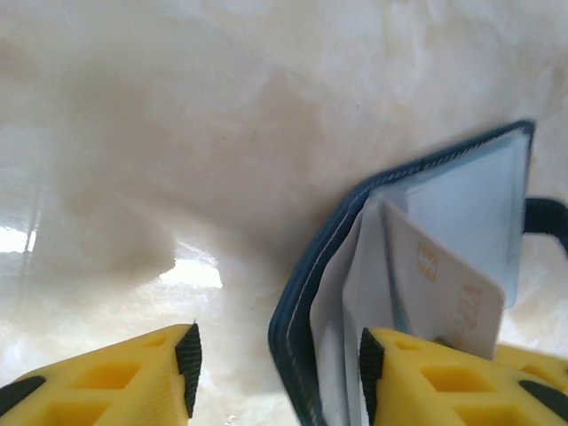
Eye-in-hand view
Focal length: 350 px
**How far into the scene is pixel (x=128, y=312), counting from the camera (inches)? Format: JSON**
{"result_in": 4.4}

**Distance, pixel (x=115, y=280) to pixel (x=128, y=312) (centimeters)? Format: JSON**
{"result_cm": 1.2}

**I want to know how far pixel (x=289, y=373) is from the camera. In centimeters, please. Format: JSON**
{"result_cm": 14.0}

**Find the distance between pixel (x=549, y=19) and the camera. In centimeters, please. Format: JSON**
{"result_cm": 13.9}

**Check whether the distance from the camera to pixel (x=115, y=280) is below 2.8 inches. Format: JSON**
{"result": false}

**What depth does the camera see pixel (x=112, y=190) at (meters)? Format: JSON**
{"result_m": 0.098}

